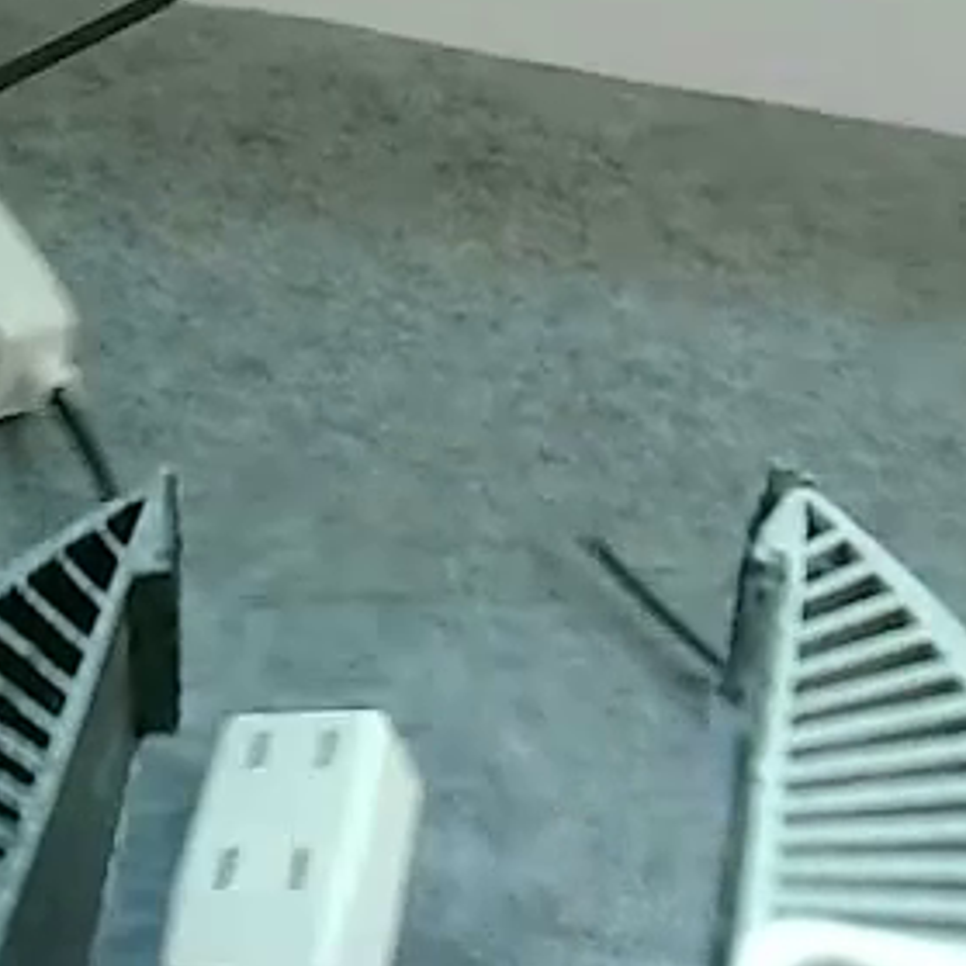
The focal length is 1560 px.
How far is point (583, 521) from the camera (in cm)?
36.3
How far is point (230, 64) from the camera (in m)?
0.50
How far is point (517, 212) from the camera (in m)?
0.47
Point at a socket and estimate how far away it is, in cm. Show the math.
Location: (289, 870)
Endpoints: (176, 871), (401, 912)
Apparent size = sqrt((401 - 176)^2 + (912 - 871)^2) = 229 px
Physical size ≈ 3.6 cm
Distance from the camera = focal length * physical size / apparent size = 1560 * 3.6 / 229 = 24.5 cm
